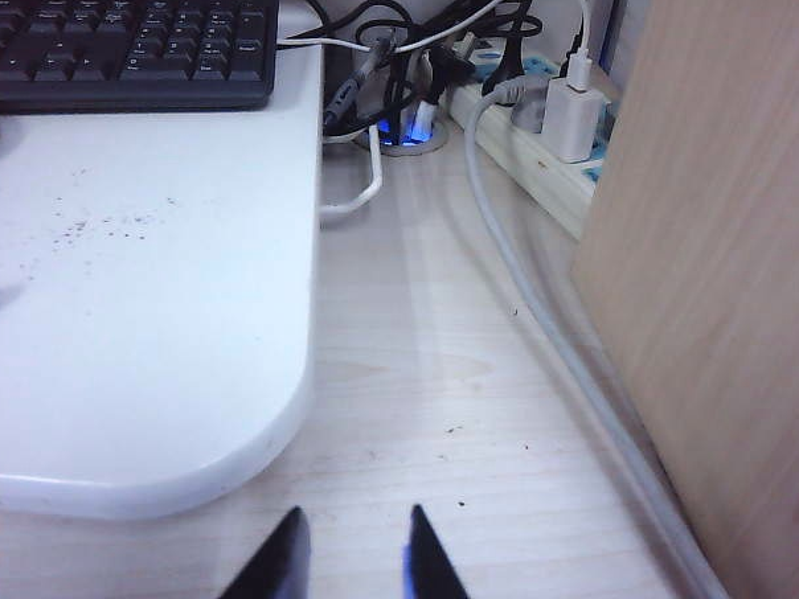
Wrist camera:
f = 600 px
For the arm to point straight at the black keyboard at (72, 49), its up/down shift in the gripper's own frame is 1.4 cm up.
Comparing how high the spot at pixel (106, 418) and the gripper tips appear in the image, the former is higher.
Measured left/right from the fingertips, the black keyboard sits 19.4 cm to the left.
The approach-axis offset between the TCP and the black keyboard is 29.5 cm.
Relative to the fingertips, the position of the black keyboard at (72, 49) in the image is higher.
